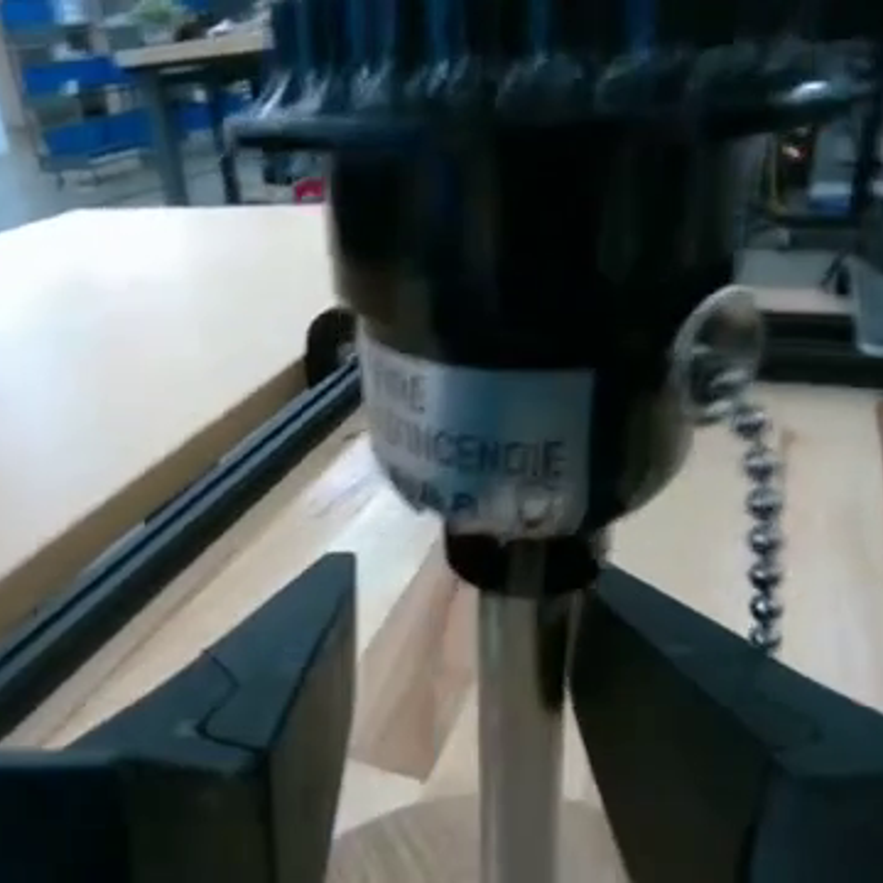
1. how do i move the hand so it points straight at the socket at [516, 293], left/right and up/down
0.1 centimeters right / 4.5 centimeters up.
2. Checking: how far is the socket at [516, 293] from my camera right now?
Approximately 6.6 centimeters.
